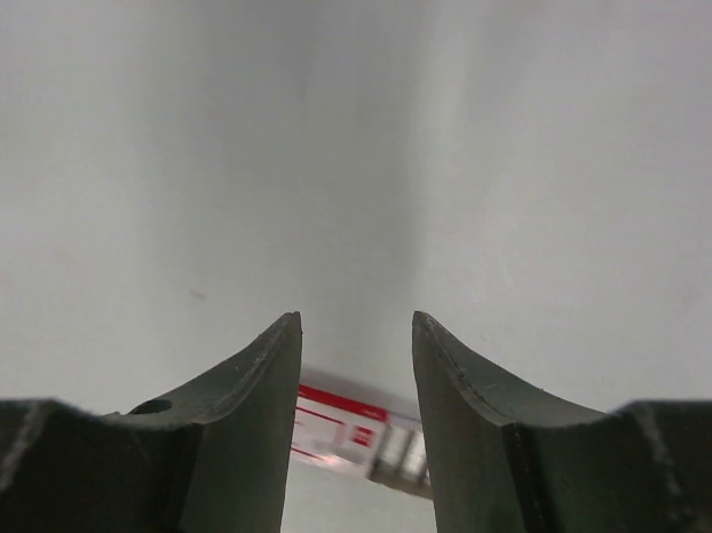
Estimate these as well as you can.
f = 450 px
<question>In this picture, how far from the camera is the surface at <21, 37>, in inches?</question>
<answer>roughly 7.8 inches</answer>
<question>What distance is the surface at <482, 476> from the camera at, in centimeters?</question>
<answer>roughly 6.5 centimeters</answer>
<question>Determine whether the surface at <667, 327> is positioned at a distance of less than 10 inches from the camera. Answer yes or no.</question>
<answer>yes</answer>
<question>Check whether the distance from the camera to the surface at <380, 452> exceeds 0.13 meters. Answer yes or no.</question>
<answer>yes</answer>
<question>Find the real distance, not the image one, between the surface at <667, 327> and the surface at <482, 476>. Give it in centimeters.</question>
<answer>roughly 18.7 centimeters</answer>
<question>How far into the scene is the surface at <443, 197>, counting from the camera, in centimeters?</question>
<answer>roughly 19.8 centimeters</answer>
